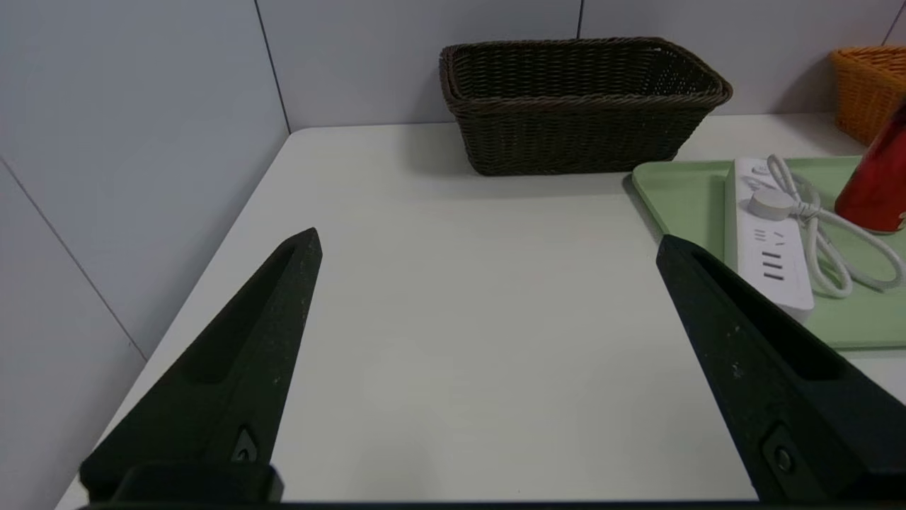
Input: Suppose a robot drags the green tray at (860, 321) a little to the right. Relative to the image, is that away from the centre or toward the centre?
Output: away from the centre
Input: If the white plastic power strip must end up exactly halfway across the photo, which way does it travel, left or right?
Output: left
